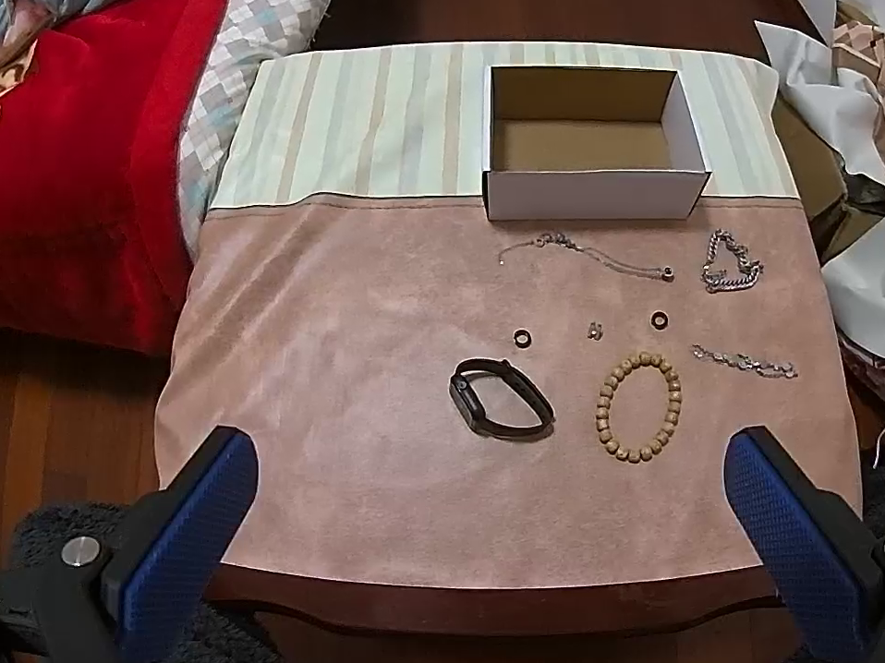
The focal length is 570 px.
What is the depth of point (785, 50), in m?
0.954
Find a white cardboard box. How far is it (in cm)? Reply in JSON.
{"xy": [604, 144], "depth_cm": 52.3}
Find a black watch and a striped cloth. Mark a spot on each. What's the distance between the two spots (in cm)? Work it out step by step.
Black watch: pixel (461, 390), depth ≈ 41.4 cm
Striped cloth: pixel (383, 119), depth ≈ 54.5 cm
Offset in the image plane ≈ 25.2 cm
Depth offset = 54.5 - 41.4 = 13.1 cm
Straight-line distance = sqrt(offset in the image plane^2 + depth offset^2) = sqrt(25.2^2 + 13.1^2) = 28.4 cm
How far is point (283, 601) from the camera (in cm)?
34.5
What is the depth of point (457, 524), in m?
0.371
